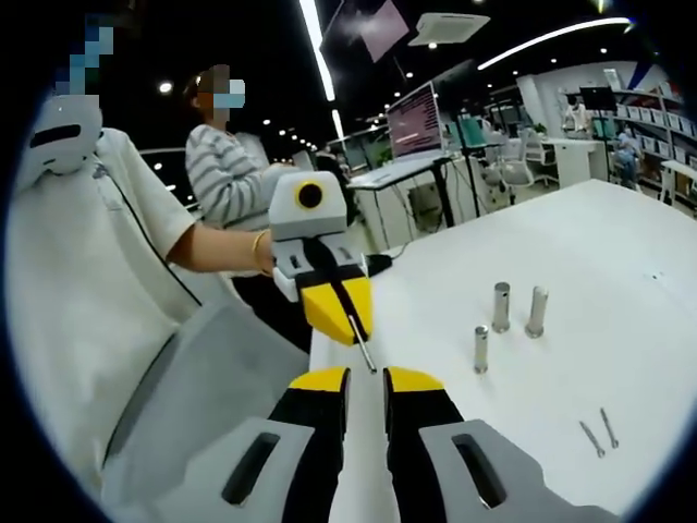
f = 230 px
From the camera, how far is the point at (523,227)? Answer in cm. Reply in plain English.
It's 44.7 centimeters away.
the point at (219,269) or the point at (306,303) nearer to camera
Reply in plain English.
The point at (306,303) is closest.
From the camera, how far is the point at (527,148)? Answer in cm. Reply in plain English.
248.8 centimeters or so.
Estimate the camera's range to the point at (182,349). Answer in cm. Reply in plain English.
I'd say 19.4 centimeters.
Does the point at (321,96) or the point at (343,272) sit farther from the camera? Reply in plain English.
The point at (321,96) is farther.
